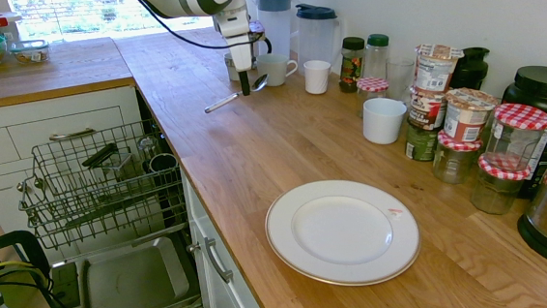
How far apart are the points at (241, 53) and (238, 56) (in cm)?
0.9
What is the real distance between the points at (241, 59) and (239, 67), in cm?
1.8
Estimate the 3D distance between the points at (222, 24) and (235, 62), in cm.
8.5
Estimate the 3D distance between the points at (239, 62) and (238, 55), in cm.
1.5
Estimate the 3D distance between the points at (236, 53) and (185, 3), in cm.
14.6
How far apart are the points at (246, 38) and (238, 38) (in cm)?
1.9
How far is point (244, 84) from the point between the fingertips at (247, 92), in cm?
3.0
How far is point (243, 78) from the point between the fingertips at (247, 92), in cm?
4.8
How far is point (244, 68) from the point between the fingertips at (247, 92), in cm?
14.2
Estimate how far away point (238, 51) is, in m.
0.827
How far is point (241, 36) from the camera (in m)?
0.826
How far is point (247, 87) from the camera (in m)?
0.969
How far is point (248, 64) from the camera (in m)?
0.844
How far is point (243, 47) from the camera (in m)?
0.826
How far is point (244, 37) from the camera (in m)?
0.824
